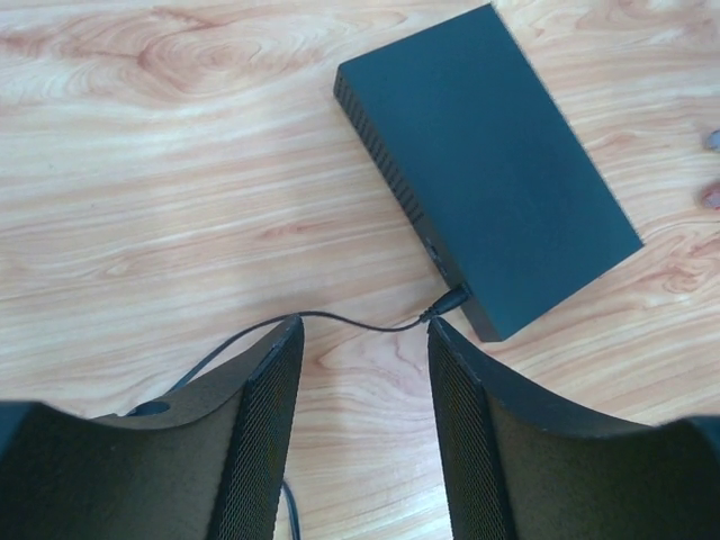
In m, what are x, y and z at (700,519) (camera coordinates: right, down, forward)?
(0.026, 0.019, 0.034)

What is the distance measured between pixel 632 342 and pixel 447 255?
126mm

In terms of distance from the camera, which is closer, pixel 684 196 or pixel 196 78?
pixel 196 78

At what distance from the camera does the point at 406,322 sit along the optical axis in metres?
0.23

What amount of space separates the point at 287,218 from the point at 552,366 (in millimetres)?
162

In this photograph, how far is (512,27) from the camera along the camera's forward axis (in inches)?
10.71

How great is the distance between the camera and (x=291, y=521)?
0.658 feet

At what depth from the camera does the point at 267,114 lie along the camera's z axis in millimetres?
234

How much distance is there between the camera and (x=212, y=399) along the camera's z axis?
3.27 inches

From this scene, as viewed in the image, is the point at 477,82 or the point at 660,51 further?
the point at 660,51

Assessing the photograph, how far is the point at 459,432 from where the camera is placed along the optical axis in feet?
0.33

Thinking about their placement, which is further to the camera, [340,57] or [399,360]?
[340,57]

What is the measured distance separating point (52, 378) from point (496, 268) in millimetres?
211

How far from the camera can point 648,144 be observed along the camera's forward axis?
275mm

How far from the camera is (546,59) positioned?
0.27 meters

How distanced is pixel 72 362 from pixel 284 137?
0.15m

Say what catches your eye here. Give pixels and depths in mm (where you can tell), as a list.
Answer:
- thin black cable [338,317]
- small black plug [449,302]: 216 mm

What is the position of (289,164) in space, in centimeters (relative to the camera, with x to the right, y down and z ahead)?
(-4.1, -5.7, 23.1)
